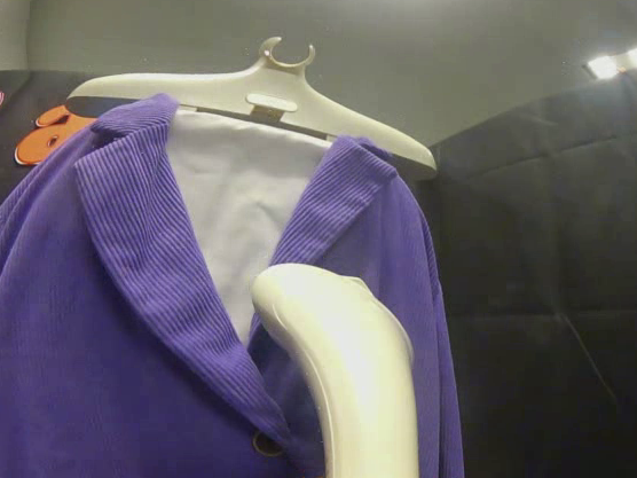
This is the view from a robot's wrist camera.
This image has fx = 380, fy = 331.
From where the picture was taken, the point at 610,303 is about 48.1 cm away.
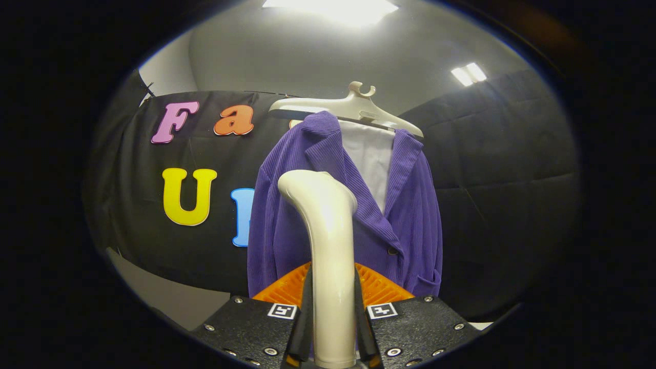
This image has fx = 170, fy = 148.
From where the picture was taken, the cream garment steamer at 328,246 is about 11.4 cm away.
